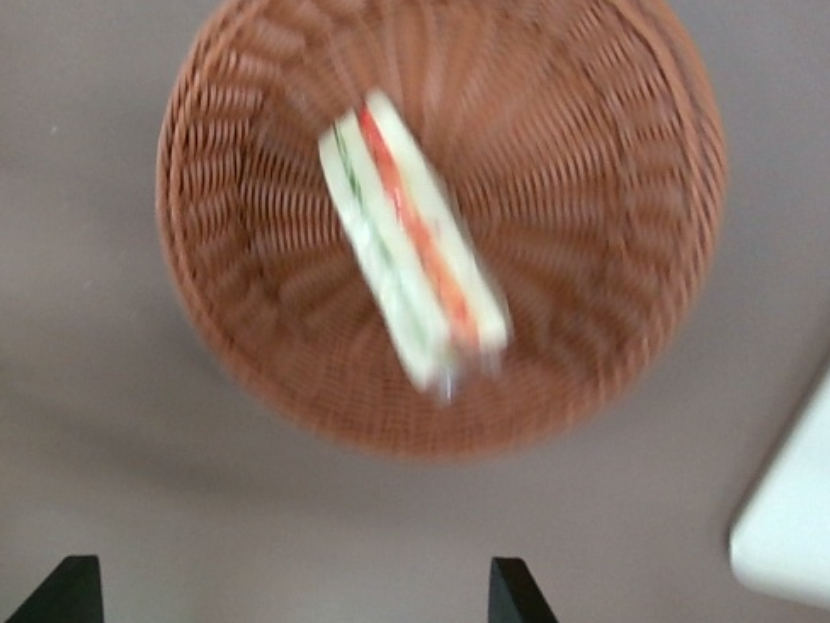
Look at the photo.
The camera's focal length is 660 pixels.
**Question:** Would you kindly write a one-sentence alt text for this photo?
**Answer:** A slightly blurry overhead view of a sandwich with red and green filling in a brown wicker basket, with two dark gripper tips at the bottom edge.

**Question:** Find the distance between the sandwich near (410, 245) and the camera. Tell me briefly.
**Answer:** Roughly 12.3 inches from the viewpoint.

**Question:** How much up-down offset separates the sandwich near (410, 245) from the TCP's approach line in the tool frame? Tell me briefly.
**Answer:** A correction of 3.1 inches up.

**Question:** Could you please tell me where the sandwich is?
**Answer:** In the round woven basket

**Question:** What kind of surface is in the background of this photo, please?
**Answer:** A plain, smooth grey surface

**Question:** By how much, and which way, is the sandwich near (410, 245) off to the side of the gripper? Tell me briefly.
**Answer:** Should be 1.6 inches right.

